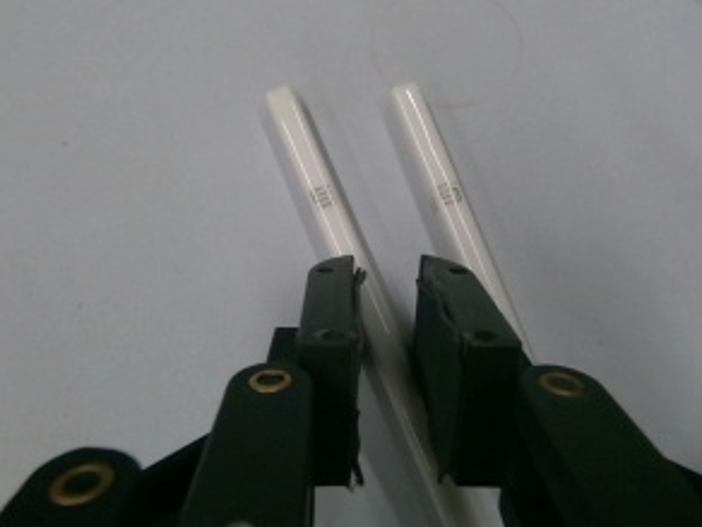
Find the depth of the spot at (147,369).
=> 110 millimeters
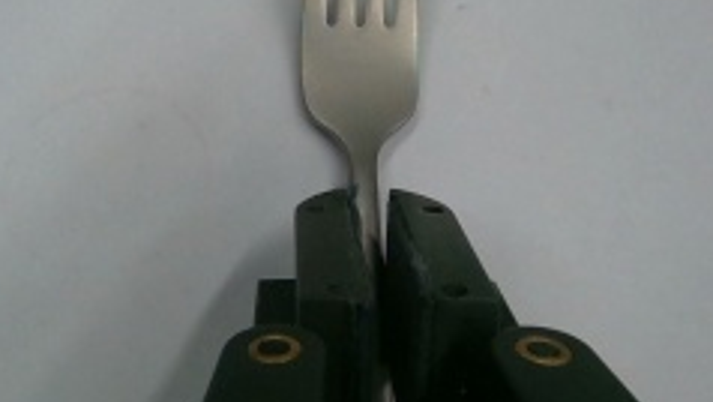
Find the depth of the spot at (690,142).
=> 136 millimeters
